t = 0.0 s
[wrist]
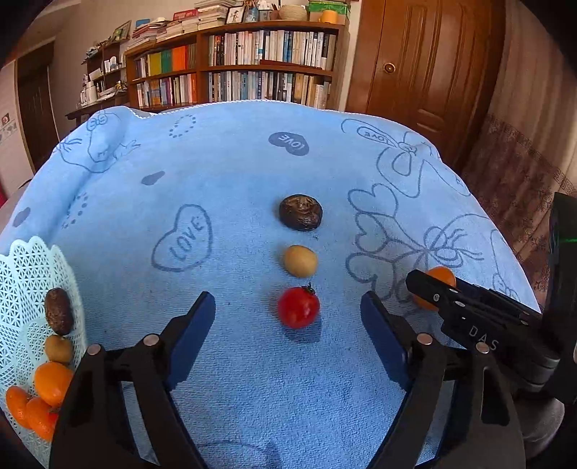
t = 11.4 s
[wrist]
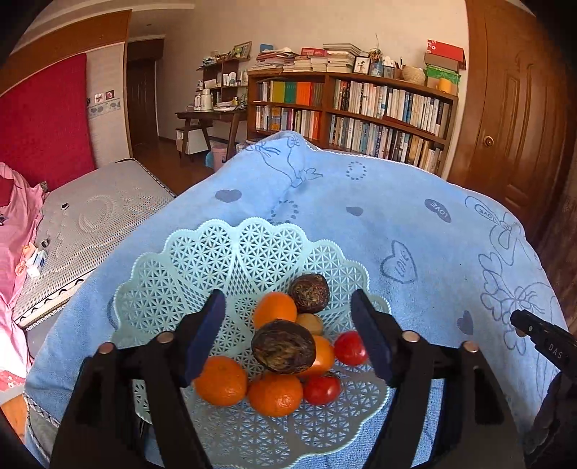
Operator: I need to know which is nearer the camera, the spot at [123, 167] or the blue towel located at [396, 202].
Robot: The blue towel located at [396, 202].
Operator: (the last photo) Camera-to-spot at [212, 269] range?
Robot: Around 0.213 meters.
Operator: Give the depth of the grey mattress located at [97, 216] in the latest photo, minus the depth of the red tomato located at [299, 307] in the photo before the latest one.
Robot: 0.772 meters.
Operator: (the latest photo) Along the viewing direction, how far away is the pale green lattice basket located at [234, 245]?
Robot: Around 0.225 meters.
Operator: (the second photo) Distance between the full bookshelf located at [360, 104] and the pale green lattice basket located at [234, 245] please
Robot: Around 1.377 meters.
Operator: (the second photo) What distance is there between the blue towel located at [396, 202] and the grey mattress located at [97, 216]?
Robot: Around 1.385 meters.
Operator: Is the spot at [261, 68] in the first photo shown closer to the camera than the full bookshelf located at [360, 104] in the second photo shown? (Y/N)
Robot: Y.
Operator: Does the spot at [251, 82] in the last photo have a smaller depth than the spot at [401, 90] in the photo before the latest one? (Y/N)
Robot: N.
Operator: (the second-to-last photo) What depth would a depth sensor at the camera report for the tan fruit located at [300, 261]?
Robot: Around 0.169 meters.
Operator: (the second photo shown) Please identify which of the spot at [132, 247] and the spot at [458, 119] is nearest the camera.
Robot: The spot at [132, 247].
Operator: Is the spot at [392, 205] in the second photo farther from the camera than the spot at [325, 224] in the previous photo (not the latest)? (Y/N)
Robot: Y.
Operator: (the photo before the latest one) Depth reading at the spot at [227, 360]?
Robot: Around 0.129 meters.
